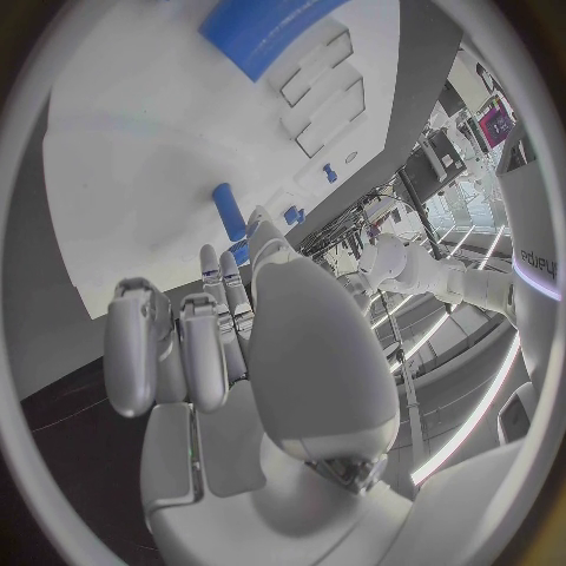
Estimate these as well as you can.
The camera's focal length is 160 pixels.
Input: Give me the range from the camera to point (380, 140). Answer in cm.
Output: 20.2 cm
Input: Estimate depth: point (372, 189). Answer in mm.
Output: 518 mm
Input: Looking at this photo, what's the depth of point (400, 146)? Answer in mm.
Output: 267 mm
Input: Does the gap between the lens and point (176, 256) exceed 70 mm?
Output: yes
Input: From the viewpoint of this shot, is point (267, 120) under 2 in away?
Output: no
